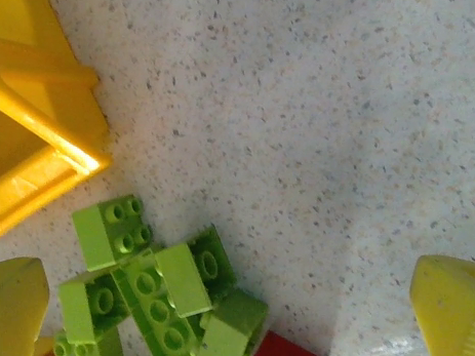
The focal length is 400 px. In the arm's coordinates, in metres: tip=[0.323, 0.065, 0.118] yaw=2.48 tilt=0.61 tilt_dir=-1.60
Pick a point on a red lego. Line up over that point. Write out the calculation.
Red lego: at (278, 354)
Where the gripper would land: (313, 203)
Gap right in the image ≈ -0.016 m
Gap up in the image ≈ -0.071 m
Image right, in the arm's axes = (cos(yaw), sin(yaw)) = (cos(2.48), sin(2.48)) = (-0.789, 0.614)
Image up, in the arm's axes = (-sin(yaw), cos(yaw)) = (-0.614, -0.789)
Move = gap right * image right + gap up * image up = -0.016 * (-0.789, 0.614) + (-0.071) * (-0.614, -0.789) = (0.056, 0.046) m
Goal = tip + move = (0.323, 0.065) + (0.056, 0.046) = (0.379, 0.111) m
Distance to move = sqrt(0.056^2 + 0.046^2) = 0.072 m
Lined up before the move (within 0.02 m)? 0.072 >= 0.02, so no
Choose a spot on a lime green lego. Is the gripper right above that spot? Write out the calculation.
Lime green lego: at (112, 231)
Where the gripper would land: (313, 203)
Gap right in the image ≈ -0.097 m
Gap up in the image ≈ -0.015 m
Image right, in the arm's axes = (cos(yaw), sin(yaw)) = (cos(2.48), sin(2.48)) = (-0.789, 0.614)
Image up, in the arm's axes = (-sin(yaw), cos(yaw)) = (-0.614, -0.789)
Move = gap right * image right + gap up * image up = -0.097 * (-0.789, 0.614) + (-0.015) * (-0.614, -0.789) = (0.086, -0.048) m
Goal = tip + move = (0.323, 0.065) + (0.086, -0.048) = (0.409, 0.017) m
Distance to move = sqrt(0.086^2 + (-0.048)^2) = 0.098 m
Lined up (within 0.02 m)? 0.098 >= 0.02, so no
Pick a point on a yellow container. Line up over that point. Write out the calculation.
Yellow container: at (0, 124)
Where the gripper would land: (313, 203)
Gap right in the image ≈ -0.206 m
Gap up in the image ≈ 0.043 m
Image right, in the arm's axes = (cos(yaw), sin(yaw)) = (cos(2.48), sin(2.48)) = (-0.789, 0.614)
Image up, in the arm's axes = (-sin(yaw), cos(yaw)) = (-0.614, -0.789)
Move = gap right * image right + gap up * image up = -0.206 * (-0.789, 0.614) + 0.043 * (-0.614, -0.789) = (0.136, -0.160) m
Goal = tip + move = (0.323, 0.065) + (0.136, -0.160) = (0.459, -0.095) m
Distance to move = sqrt(0.136^2 + (-0.160)^2) = 0.210 m
Lined up before the move (within 0.02 m)? 0.210 >= 0.02, so no
